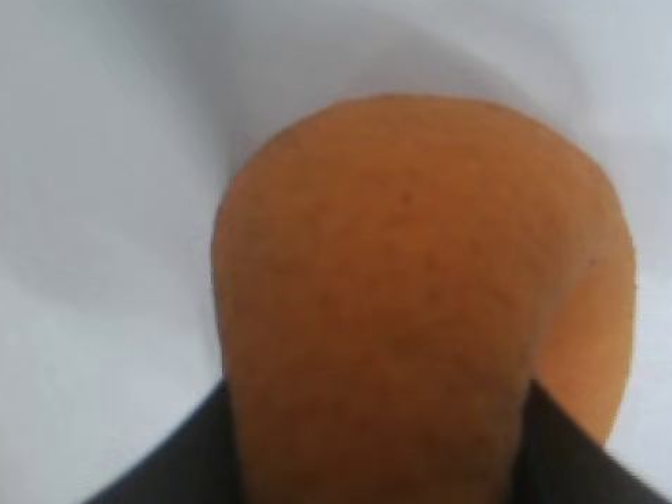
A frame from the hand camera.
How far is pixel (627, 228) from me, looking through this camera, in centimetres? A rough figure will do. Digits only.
13
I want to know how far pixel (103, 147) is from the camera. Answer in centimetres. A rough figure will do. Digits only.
14
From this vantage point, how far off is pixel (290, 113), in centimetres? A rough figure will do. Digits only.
13
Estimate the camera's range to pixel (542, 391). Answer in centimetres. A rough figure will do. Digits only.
10
